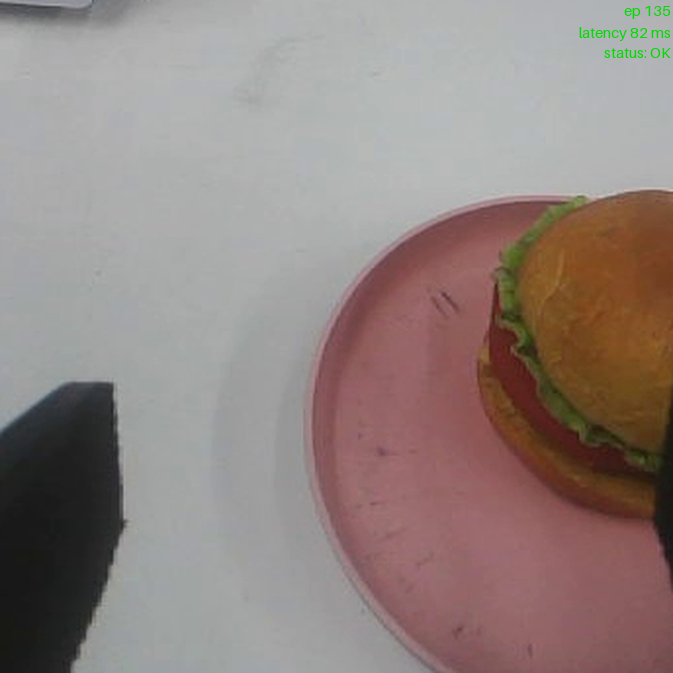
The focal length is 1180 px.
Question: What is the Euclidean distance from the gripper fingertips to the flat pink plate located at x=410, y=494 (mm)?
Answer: ~225 millimetres

